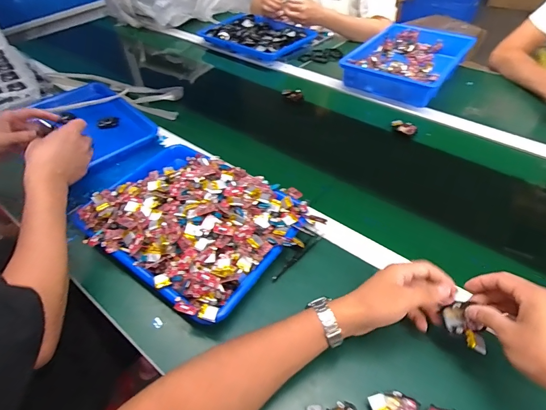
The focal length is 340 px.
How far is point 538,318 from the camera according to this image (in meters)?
0.309

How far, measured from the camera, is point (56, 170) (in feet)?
1.575

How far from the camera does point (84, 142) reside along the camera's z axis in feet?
1.757

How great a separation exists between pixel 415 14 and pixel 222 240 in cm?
256.2

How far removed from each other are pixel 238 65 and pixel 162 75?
1.517 ft

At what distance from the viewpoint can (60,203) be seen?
45.9 cm

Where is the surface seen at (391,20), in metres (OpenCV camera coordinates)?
(0.361, -0.562, 1.036)

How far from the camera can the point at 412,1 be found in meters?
2.319

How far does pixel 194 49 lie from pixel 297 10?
42.3 cm

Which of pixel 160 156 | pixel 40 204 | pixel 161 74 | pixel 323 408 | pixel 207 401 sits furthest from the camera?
pixel 161 74

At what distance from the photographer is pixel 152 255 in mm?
482

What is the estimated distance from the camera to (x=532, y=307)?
316mm

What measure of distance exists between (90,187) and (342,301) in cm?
52.5

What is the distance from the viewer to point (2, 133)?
555 millimetres

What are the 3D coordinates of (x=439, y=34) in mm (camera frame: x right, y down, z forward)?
(479, -489, 976)

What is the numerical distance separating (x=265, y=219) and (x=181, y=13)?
946 mm

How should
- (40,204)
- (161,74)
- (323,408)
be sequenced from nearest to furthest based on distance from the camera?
(323,408), (40,204), (161,74)

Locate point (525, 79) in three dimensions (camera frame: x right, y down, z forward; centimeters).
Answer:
(61.3, -30.4, 82.3)

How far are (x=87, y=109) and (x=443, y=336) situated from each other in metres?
0.844

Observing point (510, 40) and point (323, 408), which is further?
point (510, 40)

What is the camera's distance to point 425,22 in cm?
219.8

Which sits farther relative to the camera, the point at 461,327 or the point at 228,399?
the point at 461,327

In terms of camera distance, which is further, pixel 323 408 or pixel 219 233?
pixel 219 233
